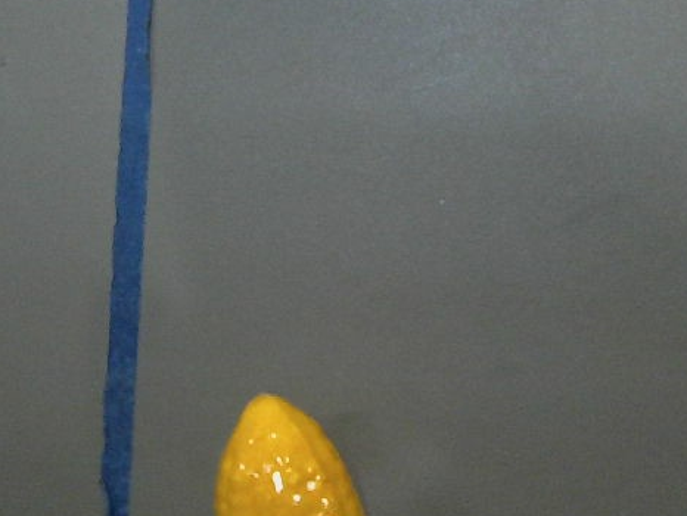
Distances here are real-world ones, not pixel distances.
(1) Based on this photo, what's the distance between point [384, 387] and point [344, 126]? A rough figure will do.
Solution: approx. 3in
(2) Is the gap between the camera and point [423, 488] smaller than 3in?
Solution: no
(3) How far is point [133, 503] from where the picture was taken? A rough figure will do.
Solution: approx. 8in
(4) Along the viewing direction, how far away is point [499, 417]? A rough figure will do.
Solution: approx. 8in
